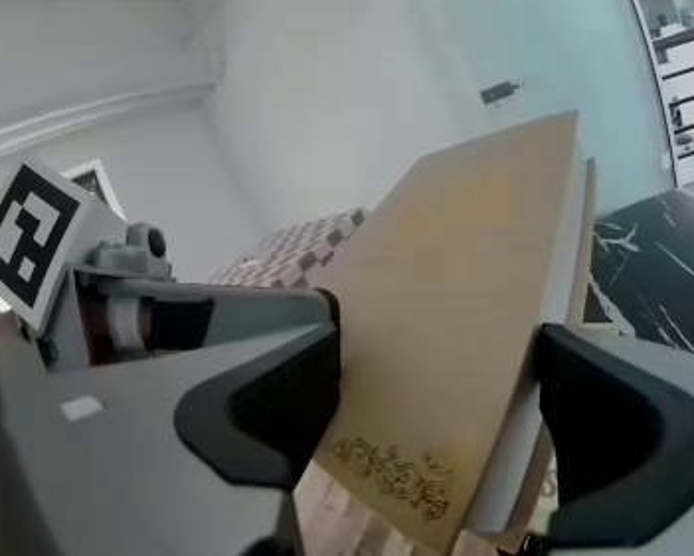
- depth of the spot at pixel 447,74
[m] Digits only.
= 1.21
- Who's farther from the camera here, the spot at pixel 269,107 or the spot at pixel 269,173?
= spot at pixel 269,173
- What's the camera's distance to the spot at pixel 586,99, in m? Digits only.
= 0.92
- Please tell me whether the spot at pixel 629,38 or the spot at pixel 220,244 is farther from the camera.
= spot at pixel 220,244
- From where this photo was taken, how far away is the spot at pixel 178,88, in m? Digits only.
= 1.94
